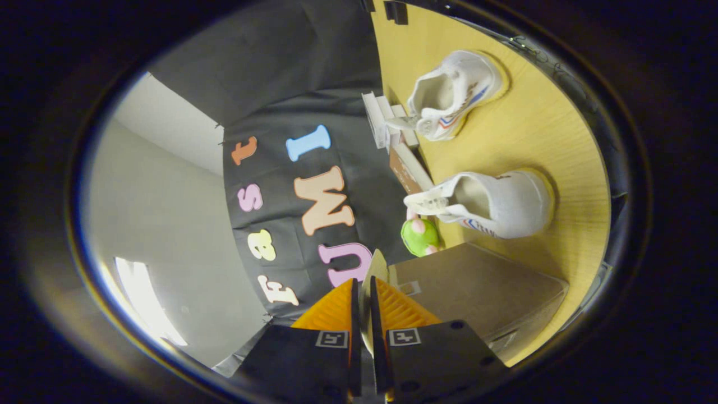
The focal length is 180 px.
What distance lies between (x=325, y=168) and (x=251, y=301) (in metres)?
1.59

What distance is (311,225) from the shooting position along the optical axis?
104.9 centimetres

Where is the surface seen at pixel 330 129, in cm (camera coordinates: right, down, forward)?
(-19.6, -55.3, 101.4)

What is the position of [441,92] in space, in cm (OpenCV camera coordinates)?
(10.8, -18.3, 18.6)

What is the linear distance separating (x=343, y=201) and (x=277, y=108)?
0.92 metres

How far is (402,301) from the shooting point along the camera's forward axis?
0.332 feet

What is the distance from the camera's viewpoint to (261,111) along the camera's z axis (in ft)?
3.33

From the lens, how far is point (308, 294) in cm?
105.1

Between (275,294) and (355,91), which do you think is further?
(275,294)

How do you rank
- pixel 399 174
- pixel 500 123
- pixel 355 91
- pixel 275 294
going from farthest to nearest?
pixel 275 294, pixel 355 91, pixel 399 174, pixel 500 123

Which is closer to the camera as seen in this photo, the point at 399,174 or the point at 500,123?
the point at 500,123

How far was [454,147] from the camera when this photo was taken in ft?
0.98

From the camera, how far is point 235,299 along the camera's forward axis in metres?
1.28

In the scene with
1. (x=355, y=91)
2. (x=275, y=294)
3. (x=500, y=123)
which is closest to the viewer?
(x=500, y=123)

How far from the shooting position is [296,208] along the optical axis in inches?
41.59

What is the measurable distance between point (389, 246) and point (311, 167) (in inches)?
27.45

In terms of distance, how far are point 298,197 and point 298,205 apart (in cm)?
5.8

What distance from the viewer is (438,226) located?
0.56m

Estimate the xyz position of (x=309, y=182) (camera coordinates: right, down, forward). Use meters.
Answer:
(-0.317, -0.183, 1.048)

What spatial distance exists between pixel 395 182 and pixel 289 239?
0.75 m

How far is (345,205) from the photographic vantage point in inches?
40.25

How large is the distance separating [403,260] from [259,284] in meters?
1.06
